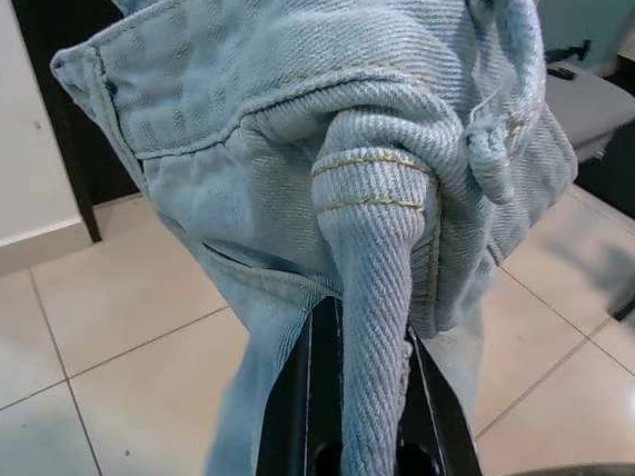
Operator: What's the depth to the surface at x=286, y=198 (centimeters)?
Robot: approximately 11.6cm
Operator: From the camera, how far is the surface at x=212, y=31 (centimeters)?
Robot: approximately 11.4cm
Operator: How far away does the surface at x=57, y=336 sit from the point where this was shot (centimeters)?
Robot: approximately 94.3cm
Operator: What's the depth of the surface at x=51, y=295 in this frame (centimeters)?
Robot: approximately 100.5cm
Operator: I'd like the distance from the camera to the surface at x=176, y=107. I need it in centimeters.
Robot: approximately 12.8cm
